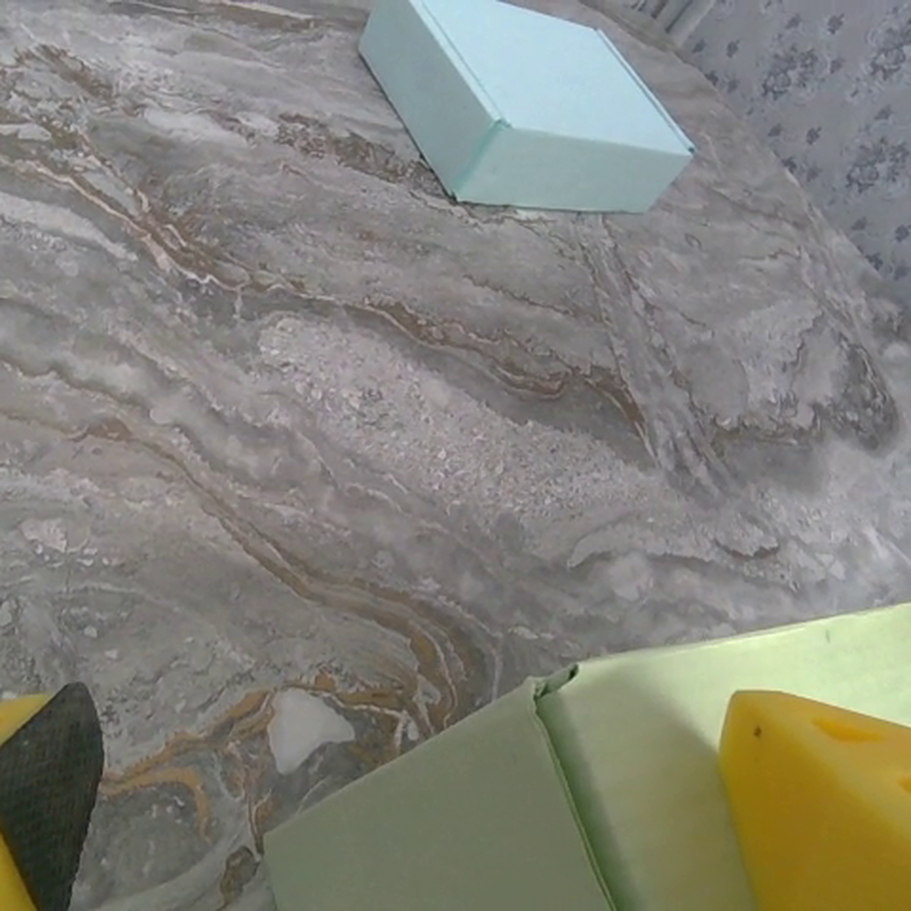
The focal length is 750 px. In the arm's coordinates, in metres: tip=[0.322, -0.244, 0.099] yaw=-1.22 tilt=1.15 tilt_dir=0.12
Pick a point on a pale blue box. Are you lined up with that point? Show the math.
Pale blue box: at (528, 114)
Where the gripper would land if lowered straight down: (211, 848)
Gap right in the image ≈ 0.083 m
Gap up in the image ≈ 0.285 m
Image right, in the arm's axes = (cos(yaw), sin(yaw)) = (cos(-1.22), sin(-1.22)) = (0.344, -0.939)
Image up, in the arm's axes = (-sin(yaw), cos(yaw)) = (0.939, 0.344)
Move = gap right × image right + gap up × image up = 0.083 × (0.344, -0.939) + 0.285 × (0.939, 0.344) = (0.296, 0.020) m
New position = tip + move = (0.322, -0.244) + (0.296, 0.020) = (0.618, -0.224) m
Distance to move = √(0.296² + 0.020²) = 0.297 m
Lined up (within 0.02 m)? 0.297 ≥ 0.02, so no
